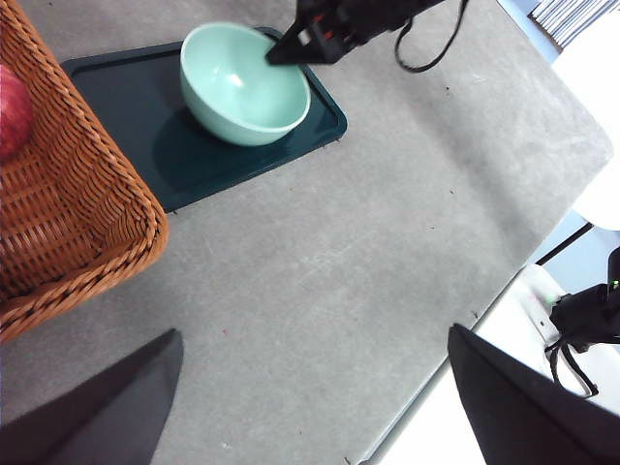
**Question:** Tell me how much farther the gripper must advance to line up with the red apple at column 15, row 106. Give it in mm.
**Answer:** 188

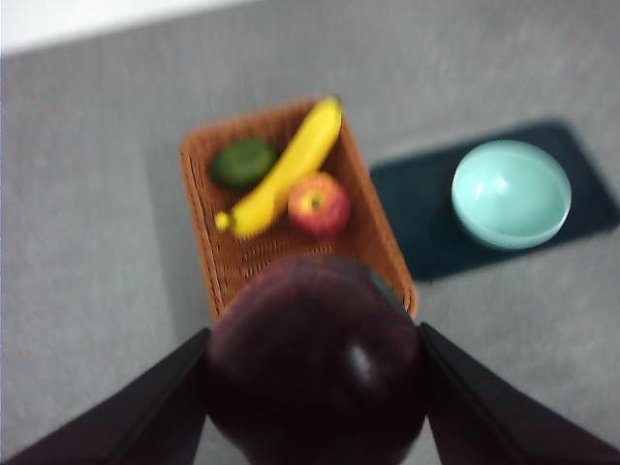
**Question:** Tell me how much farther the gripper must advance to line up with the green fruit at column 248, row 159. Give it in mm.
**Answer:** 390

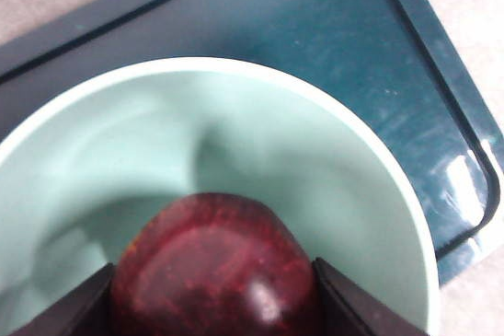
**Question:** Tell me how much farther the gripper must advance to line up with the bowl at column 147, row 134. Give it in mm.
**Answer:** 26

